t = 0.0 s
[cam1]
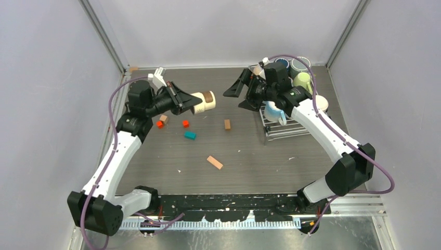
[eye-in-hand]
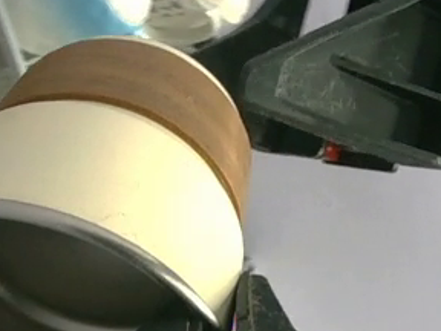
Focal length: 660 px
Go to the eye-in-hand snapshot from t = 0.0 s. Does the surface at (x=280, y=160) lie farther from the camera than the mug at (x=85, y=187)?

Yes.

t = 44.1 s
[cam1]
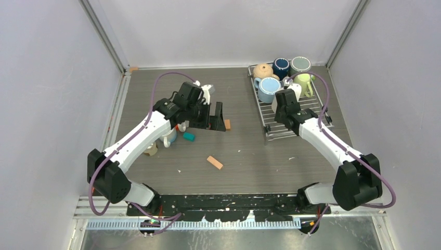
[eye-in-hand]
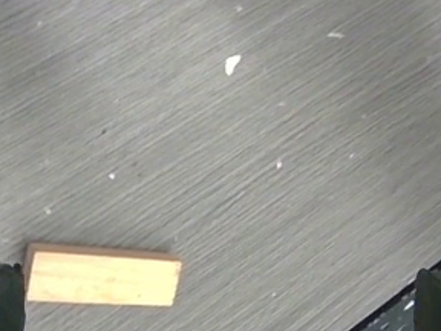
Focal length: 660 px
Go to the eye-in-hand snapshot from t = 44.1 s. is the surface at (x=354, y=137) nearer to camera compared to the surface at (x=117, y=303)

No.

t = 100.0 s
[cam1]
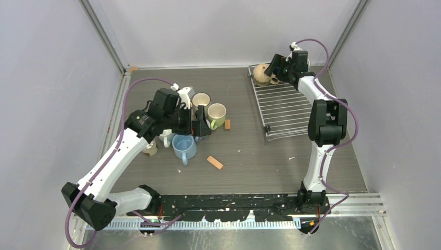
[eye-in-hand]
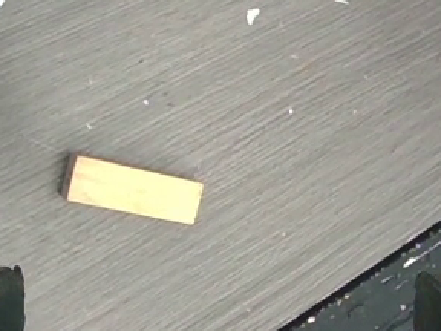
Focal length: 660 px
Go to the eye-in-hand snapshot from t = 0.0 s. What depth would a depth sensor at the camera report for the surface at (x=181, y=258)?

Around 0.111m.

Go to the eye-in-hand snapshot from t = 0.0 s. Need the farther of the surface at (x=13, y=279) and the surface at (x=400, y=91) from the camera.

The surface at (x=400, y=91).

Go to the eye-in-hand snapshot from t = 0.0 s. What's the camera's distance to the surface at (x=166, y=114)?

Around 0.134m.

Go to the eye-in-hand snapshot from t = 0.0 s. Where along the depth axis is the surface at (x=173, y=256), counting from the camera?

Around 0.110m.

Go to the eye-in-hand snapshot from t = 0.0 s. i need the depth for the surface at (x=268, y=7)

Around 0.330m.

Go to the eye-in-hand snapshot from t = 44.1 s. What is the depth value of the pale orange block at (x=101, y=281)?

Around 0.317m.

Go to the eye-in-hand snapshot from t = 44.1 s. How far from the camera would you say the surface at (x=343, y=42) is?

Around 0.367m.

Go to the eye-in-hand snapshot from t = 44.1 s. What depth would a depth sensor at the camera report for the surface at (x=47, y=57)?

Around 0.297m.

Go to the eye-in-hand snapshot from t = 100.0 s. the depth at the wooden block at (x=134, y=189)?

Around 0.360m.

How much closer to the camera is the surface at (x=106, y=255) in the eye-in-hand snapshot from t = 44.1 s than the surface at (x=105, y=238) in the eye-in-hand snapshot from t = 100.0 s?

0.052m.

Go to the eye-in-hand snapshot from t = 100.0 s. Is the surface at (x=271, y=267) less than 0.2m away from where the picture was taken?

No.

